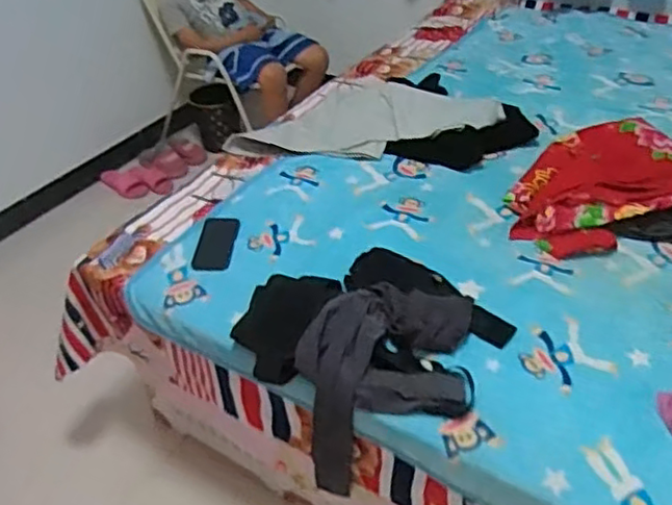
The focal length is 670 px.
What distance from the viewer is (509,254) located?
1390 mm

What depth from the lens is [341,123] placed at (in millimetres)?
1818

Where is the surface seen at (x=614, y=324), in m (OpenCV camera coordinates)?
(0.500, 0.129, 1.215)

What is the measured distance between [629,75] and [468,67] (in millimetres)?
473

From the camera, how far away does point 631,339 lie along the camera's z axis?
1185 millimetres

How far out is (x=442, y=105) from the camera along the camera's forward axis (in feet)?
5.618

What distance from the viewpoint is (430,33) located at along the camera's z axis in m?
2.393

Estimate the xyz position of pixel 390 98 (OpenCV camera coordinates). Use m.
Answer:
(0.148, -0.418, 1.808)

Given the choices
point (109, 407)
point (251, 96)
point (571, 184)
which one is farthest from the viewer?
point (251, 96)

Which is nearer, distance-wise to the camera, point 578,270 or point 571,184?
point 578,270

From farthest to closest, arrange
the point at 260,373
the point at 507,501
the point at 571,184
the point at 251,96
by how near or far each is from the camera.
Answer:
the point at 251,96 → the point at 571,184 → the point at 260,373 → the point at 507,501

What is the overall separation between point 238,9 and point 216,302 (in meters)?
1.766

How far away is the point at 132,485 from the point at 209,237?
89.0 centimetres

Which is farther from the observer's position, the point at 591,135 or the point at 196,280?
the point at 591,135

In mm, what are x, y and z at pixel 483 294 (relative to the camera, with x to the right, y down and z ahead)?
(281, 79, 1285)

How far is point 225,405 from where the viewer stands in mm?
1410

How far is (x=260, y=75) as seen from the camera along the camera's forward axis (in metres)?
2.608

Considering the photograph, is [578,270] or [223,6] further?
[223,6]

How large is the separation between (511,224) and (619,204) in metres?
0.219

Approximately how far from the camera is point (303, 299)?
1283 mm

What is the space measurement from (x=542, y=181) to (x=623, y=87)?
1.991 ft

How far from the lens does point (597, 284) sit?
1292 mm

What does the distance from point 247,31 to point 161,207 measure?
1.415 m
